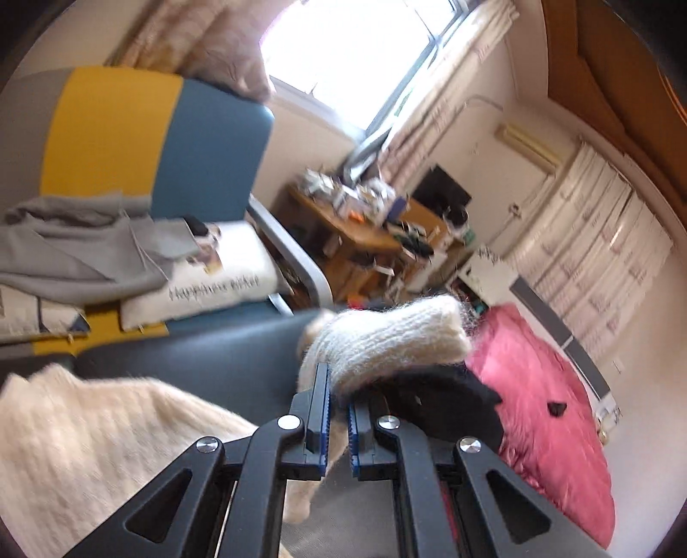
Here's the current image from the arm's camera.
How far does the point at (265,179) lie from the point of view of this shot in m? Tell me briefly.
1.16 m or so.
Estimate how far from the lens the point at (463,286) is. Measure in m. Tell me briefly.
I'd say 2.58 m.
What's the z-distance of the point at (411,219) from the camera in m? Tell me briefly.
That's 2.05 m.
